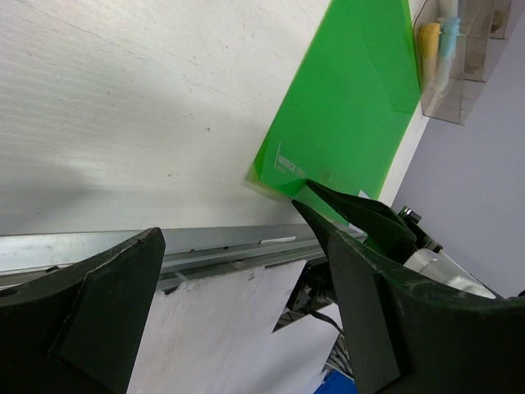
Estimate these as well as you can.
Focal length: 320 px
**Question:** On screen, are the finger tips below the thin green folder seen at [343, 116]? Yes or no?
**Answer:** Yes.

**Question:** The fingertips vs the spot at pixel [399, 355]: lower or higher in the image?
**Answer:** Higher.

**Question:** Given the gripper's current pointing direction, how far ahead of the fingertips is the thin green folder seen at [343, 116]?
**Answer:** About 19.2 centimetres.

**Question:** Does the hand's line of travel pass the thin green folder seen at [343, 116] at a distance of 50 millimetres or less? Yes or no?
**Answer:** No.

